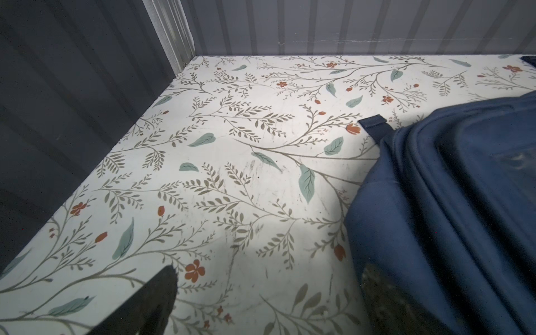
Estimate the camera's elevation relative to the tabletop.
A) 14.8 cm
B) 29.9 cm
A)
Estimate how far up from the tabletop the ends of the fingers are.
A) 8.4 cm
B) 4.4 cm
B)
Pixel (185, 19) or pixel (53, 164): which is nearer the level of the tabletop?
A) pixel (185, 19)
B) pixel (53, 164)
B)
